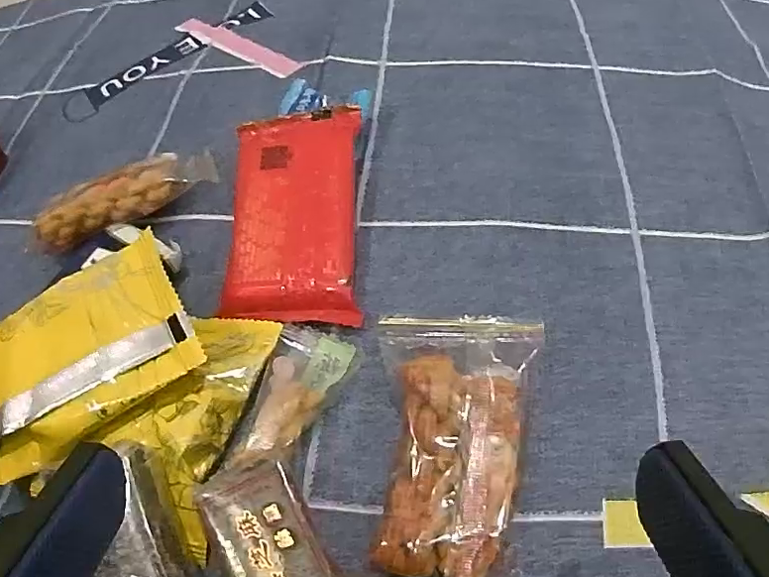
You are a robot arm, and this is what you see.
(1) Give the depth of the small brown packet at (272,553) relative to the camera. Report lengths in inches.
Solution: ~6.4in
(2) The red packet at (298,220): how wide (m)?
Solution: ~0.052m
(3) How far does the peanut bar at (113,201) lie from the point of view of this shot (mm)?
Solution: ~264mm
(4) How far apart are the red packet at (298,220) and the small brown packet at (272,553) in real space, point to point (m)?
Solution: ~0.136m
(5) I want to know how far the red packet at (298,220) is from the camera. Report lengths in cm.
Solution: ~25.2cm
